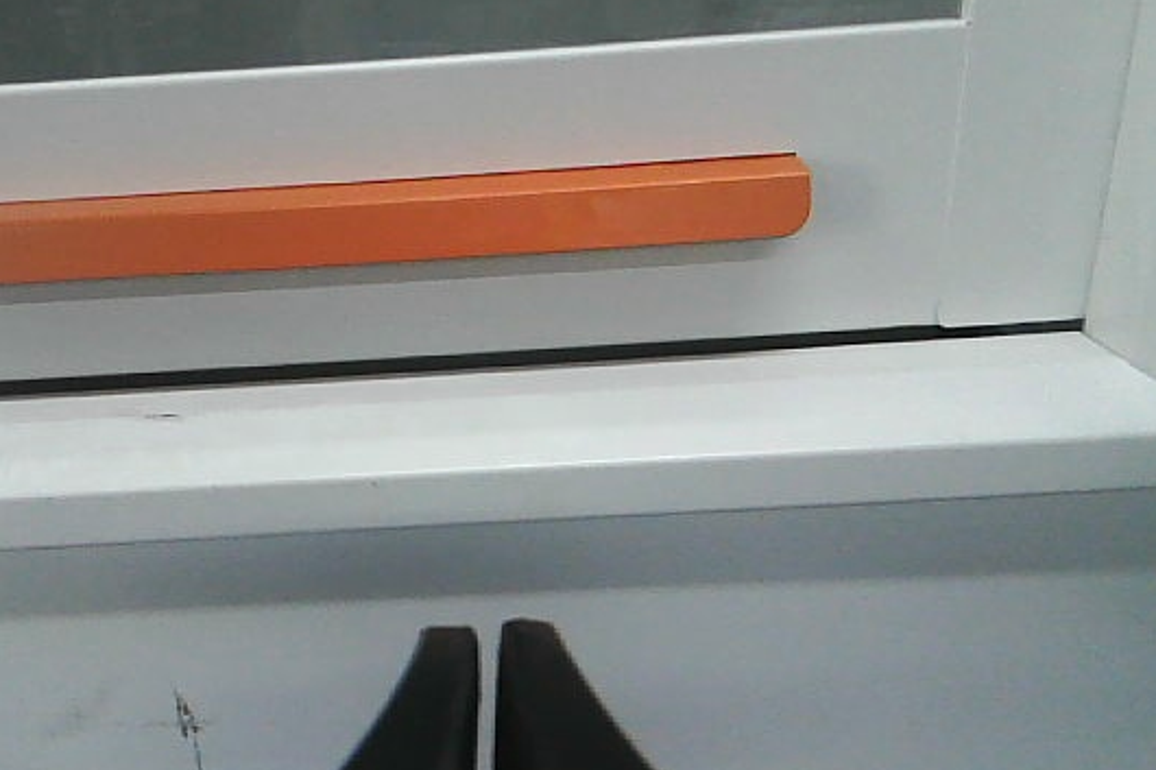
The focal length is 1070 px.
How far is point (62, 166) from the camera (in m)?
0.36
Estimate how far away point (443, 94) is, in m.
0.35
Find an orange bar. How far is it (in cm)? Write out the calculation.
Position in the image: (714, 199)
Endpoints: (295, 187), (300, 266)
Size in pixels = sqrt((300 - 295)^2 + (266 - 187)^2) = 79 px
Physical size: about 2.7 cm
Distance from the camera = focal length * physical size / size in pixels = 1070 * 2.7 / 79 = 36.6 cm
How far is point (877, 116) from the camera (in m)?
0.36
